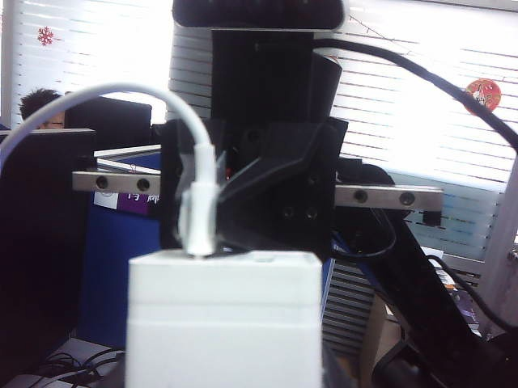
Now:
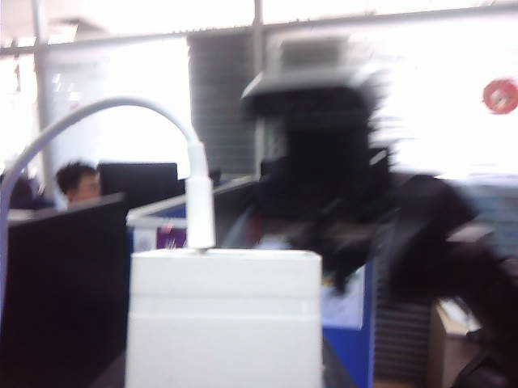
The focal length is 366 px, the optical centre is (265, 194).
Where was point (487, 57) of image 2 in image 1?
[475, 58]
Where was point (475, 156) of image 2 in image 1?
[444, 152]
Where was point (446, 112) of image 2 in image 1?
[426, 105]
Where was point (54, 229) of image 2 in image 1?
[14, 153]
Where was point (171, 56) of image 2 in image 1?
out of view
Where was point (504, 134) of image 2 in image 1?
[475, 136]
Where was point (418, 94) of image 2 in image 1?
[402, 83]
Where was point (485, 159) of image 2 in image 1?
[452, 157]
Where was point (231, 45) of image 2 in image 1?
out of view
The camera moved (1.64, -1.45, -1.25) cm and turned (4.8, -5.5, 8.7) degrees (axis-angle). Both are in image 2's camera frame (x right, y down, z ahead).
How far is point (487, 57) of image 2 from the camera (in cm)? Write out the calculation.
Match in image 1: (475, 58)
Lens distortion: small
With the camera's turn undone = (475, 58) rotated by (-4.8, 5.5, -8.7) degrees = (495, 52)
Shift in x = 495 - 487 = 8 px, too small to triangulate
Estimated depth ~ 134.7 cm
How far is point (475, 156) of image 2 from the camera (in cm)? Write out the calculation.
Match in image 1: (444, 152)
Lens distortion: small
With the camera's turn undone = (444, 152) rotated by (-4.8, 5.5, -8.7) degrees = (481, 151)
Shift in x = 481 - 475 = 6 px, too small to triangulate
Estimated depth ~ 139.8 cm
